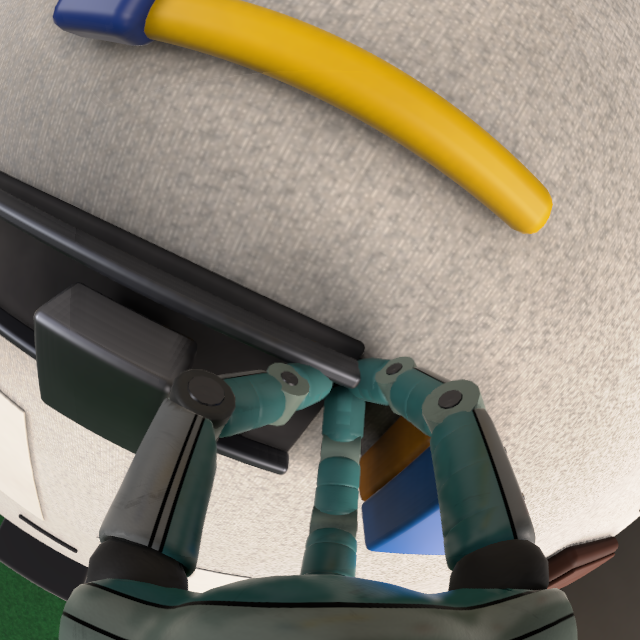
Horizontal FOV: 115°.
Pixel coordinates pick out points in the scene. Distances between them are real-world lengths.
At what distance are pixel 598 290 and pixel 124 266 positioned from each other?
224 mm

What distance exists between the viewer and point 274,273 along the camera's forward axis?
0.401 feet

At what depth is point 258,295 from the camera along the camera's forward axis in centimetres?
12.2

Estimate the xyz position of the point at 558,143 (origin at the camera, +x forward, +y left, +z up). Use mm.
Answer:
(94, -101, 75)

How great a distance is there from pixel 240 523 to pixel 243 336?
20.0 cm

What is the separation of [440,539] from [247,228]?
166 mm

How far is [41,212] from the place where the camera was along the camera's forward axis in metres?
0.095

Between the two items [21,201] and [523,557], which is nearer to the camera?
[523,557]

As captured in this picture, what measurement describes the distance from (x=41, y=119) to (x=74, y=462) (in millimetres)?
252

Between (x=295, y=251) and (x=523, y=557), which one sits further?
(x=295, y=251)

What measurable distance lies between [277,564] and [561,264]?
0.369 meters

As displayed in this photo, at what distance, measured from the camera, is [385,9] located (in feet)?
0.240

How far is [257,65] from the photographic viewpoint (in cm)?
7.4

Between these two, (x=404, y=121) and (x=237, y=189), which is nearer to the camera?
(x=404, y=121)

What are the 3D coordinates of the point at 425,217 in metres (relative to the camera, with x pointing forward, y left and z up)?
(0.112, -0.040, 0.039)

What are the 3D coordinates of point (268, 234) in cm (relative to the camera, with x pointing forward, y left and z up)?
(11.5, 1.9, 3.2)

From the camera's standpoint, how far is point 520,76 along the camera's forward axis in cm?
8.2

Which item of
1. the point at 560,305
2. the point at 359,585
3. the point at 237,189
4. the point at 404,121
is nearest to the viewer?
the point at 359,585

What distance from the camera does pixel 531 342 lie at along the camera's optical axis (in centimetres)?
14.0

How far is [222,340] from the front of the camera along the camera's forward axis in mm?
129

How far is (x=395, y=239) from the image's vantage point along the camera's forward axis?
116 mm

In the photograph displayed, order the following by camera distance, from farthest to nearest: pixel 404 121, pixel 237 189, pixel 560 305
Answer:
pixel 560 305 → pixel 237 189 → pixel 404 121

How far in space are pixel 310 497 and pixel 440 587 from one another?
429 mm
